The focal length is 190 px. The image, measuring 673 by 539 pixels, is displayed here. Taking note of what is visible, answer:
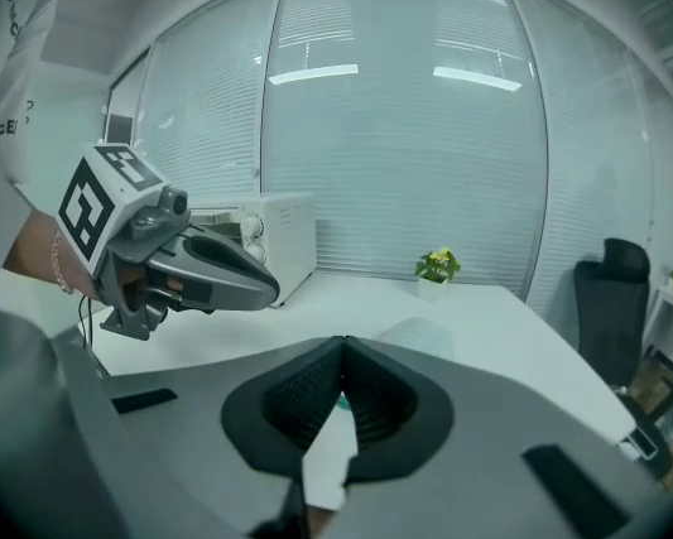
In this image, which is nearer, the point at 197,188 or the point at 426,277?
the point at 426,277

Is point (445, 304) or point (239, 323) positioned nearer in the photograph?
point (239, 323)

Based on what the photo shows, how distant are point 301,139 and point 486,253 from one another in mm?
772

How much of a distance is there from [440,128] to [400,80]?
0.21 meters

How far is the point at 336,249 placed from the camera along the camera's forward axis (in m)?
0.68

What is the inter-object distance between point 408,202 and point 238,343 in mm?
611

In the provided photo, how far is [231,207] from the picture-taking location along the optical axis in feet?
1.20

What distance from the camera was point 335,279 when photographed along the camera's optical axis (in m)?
0.64

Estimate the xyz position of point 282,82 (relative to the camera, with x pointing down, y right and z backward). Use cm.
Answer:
(-68.4, -21.0, -50.2)

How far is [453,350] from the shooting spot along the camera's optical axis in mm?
335

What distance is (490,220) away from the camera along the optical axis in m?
0.53

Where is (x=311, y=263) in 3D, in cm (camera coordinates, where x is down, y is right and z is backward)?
(-2.0, -8.2, -61.5)

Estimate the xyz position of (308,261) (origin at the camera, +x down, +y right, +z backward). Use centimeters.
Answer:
(-2.3, -8.7, -59.5)

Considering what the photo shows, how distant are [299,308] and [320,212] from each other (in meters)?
0.34

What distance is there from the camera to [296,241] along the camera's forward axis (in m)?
0.49

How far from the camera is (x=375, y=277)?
0.67 m

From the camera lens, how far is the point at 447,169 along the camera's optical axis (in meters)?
0.51

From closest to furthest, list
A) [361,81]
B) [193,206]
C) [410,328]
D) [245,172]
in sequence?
[410,328]
[193,206]
[361,81]
[245,172]

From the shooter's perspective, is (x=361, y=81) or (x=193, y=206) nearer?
(x=193, y=206)

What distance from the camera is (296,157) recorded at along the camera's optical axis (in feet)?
1.95

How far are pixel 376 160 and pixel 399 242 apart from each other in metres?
0.28

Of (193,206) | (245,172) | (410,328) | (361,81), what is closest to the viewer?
(410,328)

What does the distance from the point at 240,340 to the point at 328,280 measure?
0.33 meters
